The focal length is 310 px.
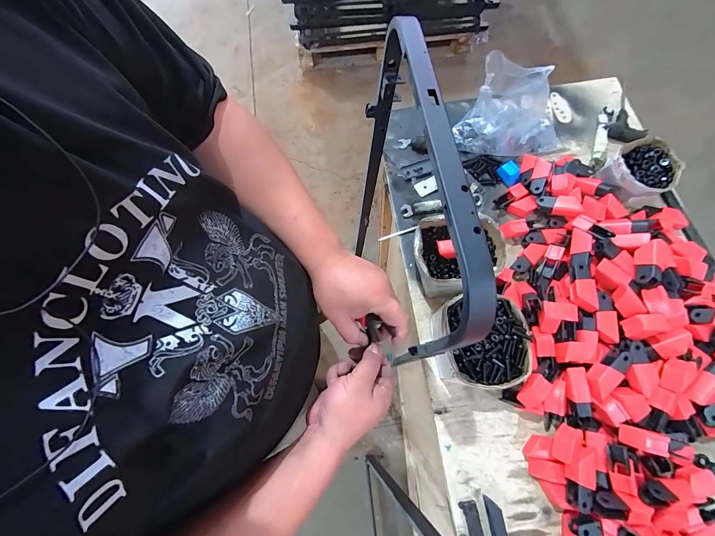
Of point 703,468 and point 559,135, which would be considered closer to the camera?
point 703,468

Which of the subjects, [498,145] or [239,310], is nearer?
[239,310]

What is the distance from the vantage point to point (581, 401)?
0.511 meters

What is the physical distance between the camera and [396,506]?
1.138 m

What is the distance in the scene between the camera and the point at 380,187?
5.611 ft

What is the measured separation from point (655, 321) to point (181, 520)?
0.703 m

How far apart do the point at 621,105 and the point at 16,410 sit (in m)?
1.132

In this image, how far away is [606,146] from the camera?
0.721 metres

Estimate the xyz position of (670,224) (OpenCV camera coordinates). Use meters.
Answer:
(0.637, -0.090, 0.629)

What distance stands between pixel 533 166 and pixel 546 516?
0.667m

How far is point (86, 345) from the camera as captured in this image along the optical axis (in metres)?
0.180

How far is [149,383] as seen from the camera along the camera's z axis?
0.203 metres

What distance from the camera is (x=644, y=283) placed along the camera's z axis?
1.775 feet

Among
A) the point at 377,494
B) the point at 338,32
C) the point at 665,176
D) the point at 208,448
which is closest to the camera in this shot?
the point at 208,448

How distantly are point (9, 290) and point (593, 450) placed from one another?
71.0 centimetres

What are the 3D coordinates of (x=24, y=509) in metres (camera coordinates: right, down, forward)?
(-0.146, 0.106, 0.135)

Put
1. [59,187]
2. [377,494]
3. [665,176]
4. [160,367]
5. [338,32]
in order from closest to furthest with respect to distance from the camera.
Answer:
[59,187] < [160,367] < [665,176] < [377,494] < [338,32]

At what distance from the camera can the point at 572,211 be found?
635mm

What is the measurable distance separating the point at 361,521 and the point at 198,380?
1298 millimetres

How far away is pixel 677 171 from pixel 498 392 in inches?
23.35

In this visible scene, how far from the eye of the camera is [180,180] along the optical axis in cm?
22.5

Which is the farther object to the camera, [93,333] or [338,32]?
[338,32]

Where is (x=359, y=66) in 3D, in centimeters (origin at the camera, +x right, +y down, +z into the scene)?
(1.3, -124.8, 191.1)
